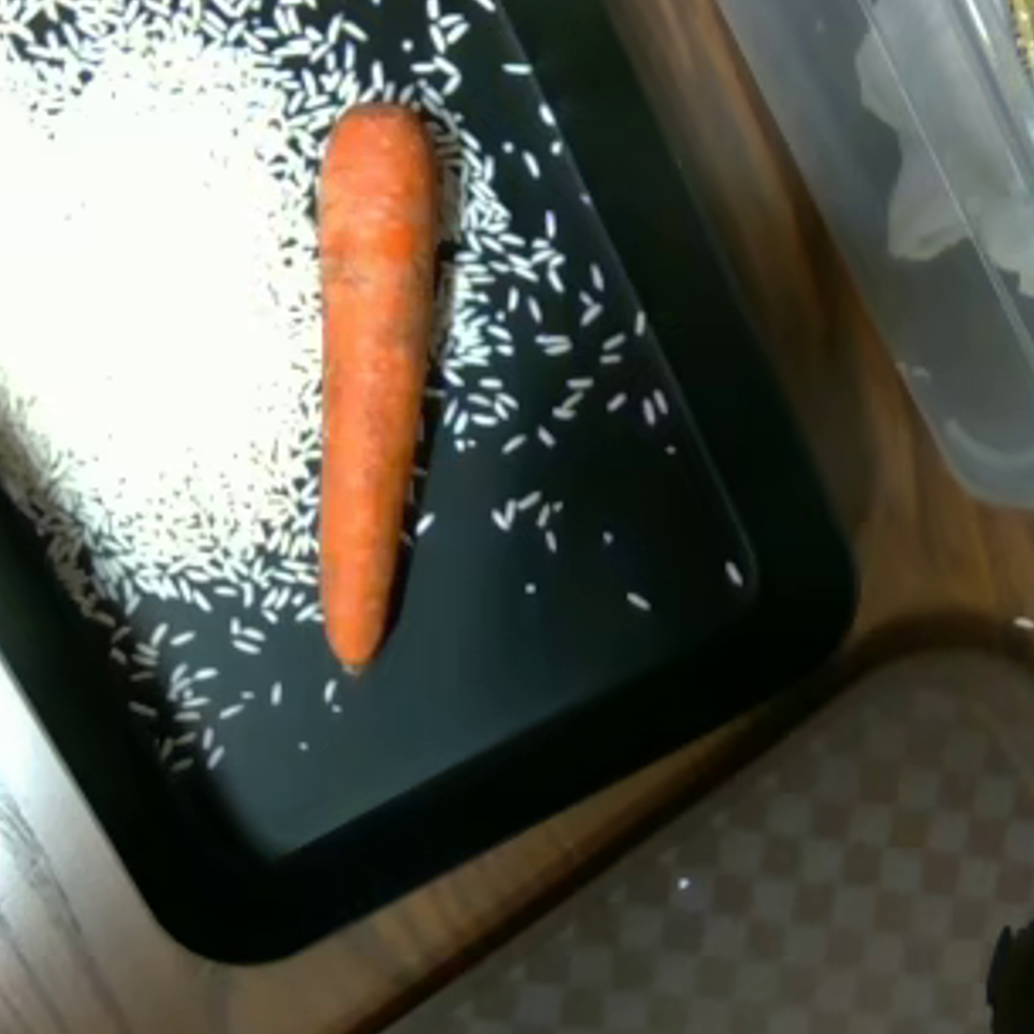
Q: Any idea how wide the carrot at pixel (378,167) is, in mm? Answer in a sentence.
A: The estimated width of the carrot at pixel (378,167) is 22 mm.
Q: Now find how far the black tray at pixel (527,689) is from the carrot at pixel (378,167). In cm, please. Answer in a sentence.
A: The black tray at pixel (527,689) lies at a distance from the carrot at pixel (378,167) of about 13.5 cm.
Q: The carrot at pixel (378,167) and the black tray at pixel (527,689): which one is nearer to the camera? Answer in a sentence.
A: Depth-wise, of the carrot at pixel (378,167) and the black tray at pixel (527,689), the nearer is the carrot.
